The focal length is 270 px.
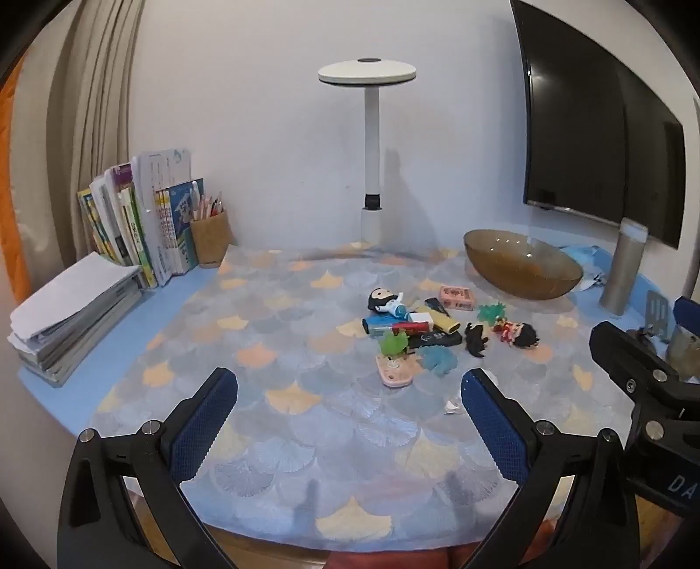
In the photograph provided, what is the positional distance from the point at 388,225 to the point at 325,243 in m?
0.15

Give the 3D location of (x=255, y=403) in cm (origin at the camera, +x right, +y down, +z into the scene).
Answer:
(-9.4, 11.5, 25.0)

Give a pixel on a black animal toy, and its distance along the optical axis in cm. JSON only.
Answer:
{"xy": [476, 339], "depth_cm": 31.1}

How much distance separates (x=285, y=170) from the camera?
1.825 ft

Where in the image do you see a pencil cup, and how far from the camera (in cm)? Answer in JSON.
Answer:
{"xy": [210, 239], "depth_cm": 54.4}

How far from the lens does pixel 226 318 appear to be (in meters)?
0.39

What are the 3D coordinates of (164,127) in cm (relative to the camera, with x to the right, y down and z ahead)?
(-48.1, -43.4, 48.6)

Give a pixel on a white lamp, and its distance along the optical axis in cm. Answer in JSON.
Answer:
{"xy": [370, 153], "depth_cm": 46.6}

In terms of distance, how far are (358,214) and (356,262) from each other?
0.15 meters

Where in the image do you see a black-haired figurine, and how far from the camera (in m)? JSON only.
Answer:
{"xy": [385, 302], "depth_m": 0.373}

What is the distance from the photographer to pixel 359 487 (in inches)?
6.82

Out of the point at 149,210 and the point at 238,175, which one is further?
the point at 238,175

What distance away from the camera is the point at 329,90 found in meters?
0.46

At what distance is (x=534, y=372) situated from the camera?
26.3 cm

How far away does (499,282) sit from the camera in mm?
398

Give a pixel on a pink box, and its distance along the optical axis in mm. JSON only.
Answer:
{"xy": [457, 298], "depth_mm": 396}

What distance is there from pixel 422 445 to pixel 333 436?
0.267 ft

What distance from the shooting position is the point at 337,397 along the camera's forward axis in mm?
261

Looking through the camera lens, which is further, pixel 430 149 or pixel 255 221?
pixel 255 221

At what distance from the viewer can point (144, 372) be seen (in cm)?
27.0

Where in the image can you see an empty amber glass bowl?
[521, 265]

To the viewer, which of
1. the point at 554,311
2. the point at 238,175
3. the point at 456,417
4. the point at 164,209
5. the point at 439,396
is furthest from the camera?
the point at 238,175

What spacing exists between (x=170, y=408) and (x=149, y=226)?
39.0 centimetres
